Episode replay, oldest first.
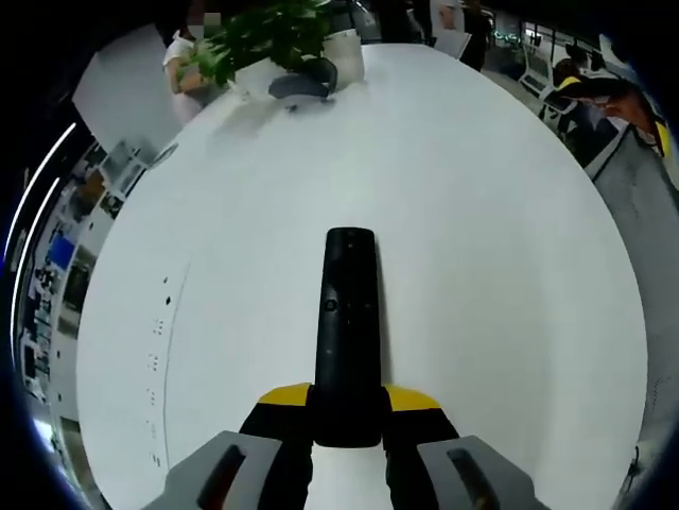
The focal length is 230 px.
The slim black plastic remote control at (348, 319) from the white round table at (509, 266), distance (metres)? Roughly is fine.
Straight line: 0.14 m.

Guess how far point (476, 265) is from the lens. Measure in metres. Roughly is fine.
About 0.16 m from the camera.

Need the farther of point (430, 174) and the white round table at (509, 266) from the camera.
I'd go with point (430, 174).

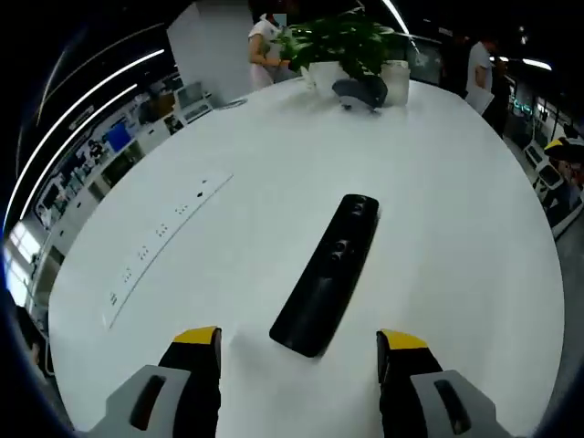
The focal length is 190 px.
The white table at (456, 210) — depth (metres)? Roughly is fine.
I'd estimate 0.18 m.

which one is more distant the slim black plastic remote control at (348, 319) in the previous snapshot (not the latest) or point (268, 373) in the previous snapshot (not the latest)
It would be point (268, 373) in the previous snapshot (not the latest).

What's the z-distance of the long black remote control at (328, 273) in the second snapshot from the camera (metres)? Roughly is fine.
Its depth is about 0.14 m.

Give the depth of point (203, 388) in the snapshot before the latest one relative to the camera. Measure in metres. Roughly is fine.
0.15 m from the camera.

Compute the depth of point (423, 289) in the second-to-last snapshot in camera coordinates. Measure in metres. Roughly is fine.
0.16 m or so.

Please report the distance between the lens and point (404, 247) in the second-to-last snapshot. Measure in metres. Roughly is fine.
Close to 0.18 m.

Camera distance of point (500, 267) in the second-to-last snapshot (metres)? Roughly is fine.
Somewhere near 0.16 m.

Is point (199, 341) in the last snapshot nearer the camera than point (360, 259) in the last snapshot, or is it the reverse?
Point (199, 341) in the last snapshot is the nearer one.

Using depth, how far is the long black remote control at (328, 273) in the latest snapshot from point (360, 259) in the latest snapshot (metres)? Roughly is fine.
About 0.03 m apart.

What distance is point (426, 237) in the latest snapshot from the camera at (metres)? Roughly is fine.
Close to 0.17 m.

